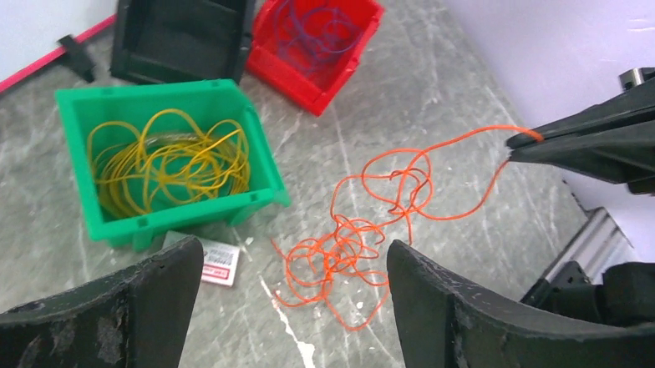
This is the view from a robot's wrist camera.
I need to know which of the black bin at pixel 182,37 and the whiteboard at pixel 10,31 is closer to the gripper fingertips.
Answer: The whiteboard.
